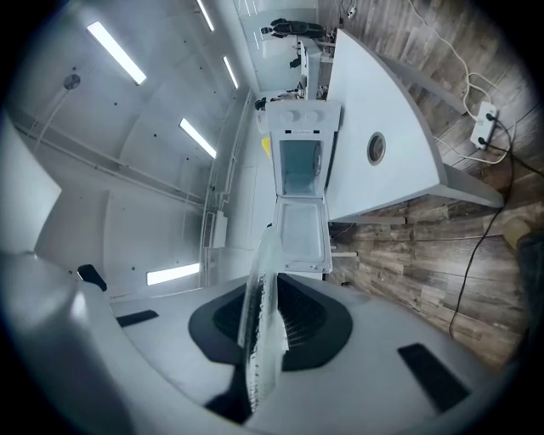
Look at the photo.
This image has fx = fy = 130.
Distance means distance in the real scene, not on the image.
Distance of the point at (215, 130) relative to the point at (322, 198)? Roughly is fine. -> 447 centimetres
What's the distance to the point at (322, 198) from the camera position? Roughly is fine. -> 63 centimetres
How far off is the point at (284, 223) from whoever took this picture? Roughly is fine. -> 58 centimetres
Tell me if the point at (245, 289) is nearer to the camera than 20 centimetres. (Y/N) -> Y
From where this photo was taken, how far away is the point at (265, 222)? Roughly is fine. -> 367 centimetres
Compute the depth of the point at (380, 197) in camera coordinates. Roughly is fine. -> 19 centimetres
